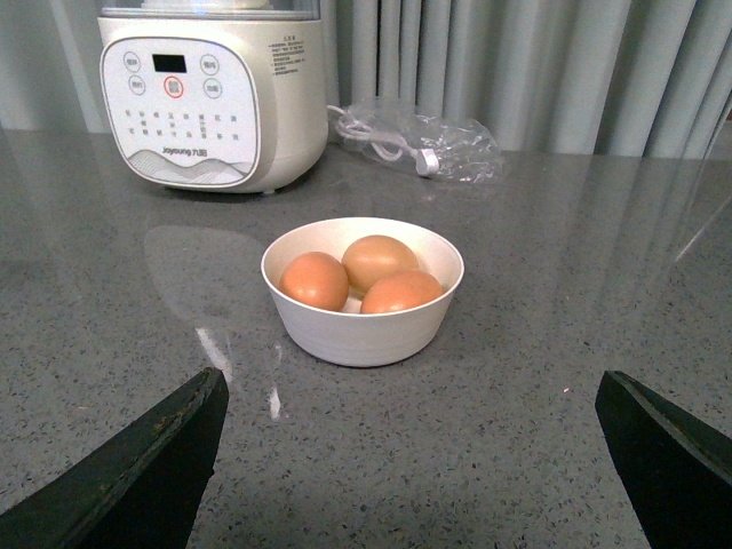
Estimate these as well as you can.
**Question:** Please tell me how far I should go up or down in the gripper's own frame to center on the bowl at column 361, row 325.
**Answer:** It's 6.3 cm down in the gripper's frame.

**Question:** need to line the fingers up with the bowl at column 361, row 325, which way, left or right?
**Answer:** Pretty sure it's left.

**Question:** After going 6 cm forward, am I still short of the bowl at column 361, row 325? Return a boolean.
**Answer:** True

